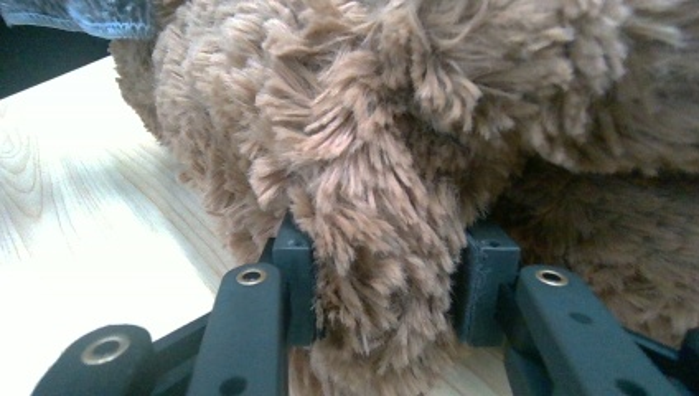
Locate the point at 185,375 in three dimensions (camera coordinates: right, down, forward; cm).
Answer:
(-2.8, 3.0, 6.1)

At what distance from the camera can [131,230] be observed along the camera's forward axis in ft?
0.666

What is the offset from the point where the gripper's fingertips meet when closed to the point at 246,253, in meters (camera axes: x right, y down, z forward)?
(-0.041, 0.011, 0.002)

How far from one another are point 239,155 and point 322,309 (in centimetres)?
4.5

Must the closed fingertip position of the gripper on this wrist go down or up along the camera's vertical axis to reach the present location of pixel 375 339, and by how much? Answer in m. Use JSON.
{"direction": "down", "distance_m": 0.025}

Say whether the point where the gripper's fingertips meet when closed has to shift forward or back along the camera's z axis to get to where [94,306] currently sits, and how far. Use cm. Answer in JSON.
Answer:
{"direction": "forward", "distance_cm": 5.5}

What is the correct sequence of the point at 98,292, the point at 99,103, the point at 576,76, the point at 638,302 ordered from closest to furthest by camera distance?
1. the point at 576,76
2. the point at 638,302
3. the point at 98,292
4. the point at 99,103

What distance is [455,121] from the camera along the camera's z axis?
0.071m

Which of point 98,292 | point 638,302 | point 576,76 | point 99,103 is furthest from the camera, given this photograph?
point 99,103

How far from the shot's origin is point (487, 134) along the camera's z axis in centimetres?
7.2

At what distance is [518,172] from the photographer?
0.084 m

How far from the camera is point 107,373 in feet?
0.162

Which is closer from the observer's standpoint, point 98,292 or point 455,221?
point 455,221

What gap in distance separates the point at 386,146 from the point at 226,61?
1.94 inches

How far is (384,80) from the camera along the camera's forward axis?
0.075 meters

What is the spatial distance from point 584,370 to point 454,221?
0.037m

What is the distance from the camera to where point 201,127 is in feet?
0.401

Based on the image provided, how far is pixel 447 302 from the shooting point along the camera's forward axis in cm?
8.1

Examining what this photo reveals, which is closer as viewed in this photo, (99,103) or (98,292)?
(98,292)

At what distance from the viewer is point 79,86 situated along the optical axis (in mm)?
401

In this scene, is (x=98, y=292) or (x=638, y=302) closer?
(x=638, y=302)

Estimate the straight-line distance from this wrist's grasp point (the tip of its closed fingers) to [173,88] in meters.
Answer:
0.093

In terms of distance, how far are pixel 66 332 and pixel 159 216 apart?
0.071 m

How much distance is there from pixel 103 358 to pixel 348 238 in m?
0.045

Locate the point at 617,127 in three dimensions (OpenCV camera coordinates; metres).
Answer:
(0.051, -0.013, 0.067)

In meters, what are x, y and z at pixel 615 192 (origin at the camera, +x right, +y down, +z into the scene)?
(0.062, -0.001, 0.083)
